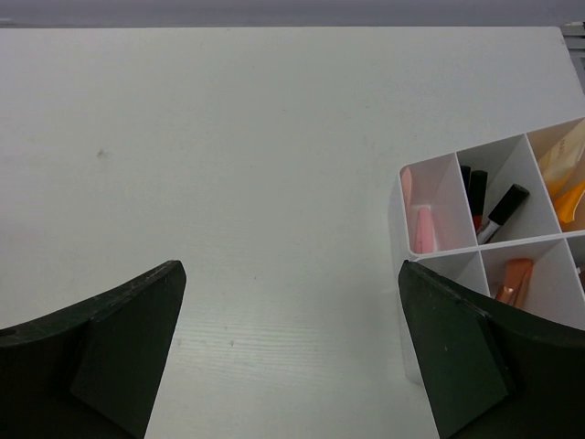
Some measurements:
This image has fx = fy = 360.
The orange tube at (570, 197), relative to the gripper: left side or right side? right
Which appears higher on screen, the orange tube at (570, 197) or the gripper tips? the orange tube at (570, 197)
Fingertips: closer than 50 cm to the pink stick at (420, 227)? yep
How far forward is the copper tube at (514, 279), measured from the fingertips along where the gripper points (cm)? 7.1 cm
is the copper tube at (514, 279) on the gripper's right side yep
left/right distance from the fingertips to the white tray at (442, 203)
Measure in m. 0.150 m right
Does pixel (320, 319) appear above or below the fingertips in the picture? below
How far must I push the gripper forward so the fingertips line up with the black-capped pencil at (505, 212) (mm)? 116 mm
